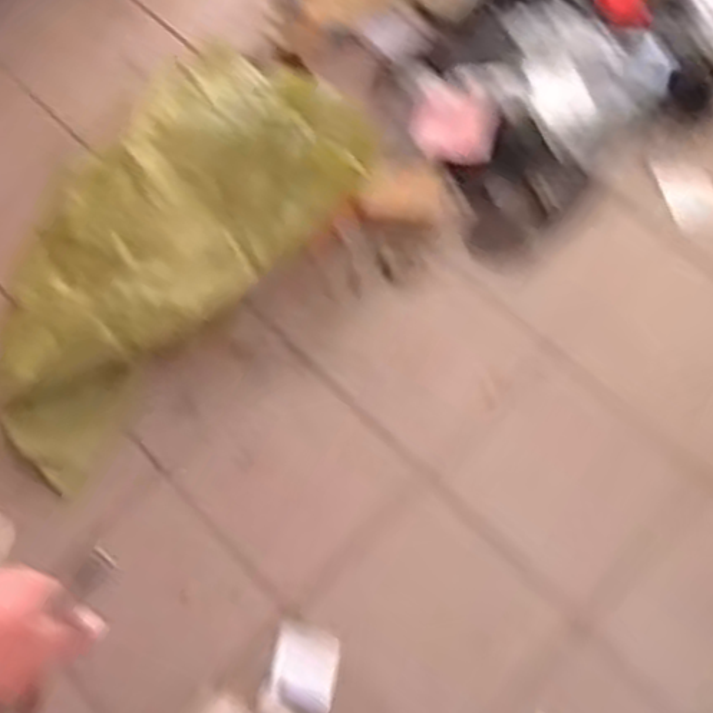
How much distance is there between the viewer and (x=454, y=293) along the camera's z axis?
174.3 centimetres

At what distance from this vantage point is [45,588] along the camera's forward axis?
2.297 feet

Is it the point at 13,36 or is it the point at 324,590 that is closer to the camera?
the point at 324,590

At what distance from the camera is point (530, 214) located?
1842 mm

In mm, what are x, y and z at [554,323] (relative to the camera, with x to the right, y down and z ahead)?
(331, -61, 1824)

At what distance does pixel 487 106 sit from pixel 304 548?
2.686ft

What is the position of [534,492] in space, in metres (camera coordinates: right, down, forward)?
(0.268, 0.204, 1.689)

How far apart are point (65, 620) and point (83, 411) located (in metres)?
1.03

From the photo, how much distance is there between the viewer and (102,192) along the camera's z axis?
5.371 ft

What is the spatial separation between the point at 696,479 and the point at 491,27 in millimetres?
839

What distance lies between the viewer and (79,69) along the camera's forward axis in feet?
6.31

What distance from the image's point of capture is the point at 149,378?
1.71 metres

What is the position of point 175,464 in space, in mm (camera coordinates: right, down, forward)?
(-299, 175, 1729)

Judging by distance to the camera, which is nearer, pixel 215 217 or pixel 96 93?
pixel 215 217

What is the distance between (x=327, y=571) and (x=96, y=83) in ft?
3.25

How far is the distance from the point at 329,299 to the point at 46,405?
1.620 feet

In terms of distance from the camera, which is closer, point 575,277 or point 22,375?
point 22,375

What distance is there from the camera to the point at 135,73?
6.333 feet

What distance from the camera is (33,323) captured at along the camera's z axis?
5.405ft

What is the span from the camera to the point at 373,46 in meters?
1.91

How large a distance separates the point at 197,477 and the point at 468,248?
0.61 m
